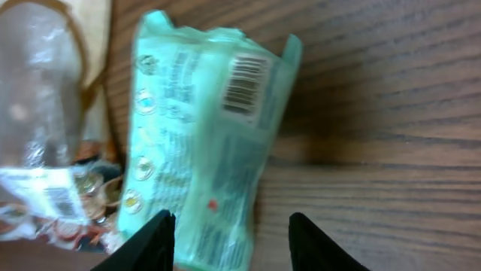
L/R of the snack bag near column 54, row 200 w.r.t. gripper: Left.
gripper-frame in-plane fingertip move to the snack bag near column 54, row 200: 10.7 centimeters left, 2.2 centimeters down.
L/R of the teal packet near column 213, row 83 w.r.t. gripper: Left.
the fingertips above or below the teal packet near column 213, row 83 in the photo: Below.
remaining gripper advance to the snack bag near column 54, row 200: 3.9 centimeters.
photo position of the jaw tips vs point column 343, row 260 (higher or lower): Higher.
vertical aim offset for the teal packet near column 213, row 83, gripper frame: 4.8 centimeters up.
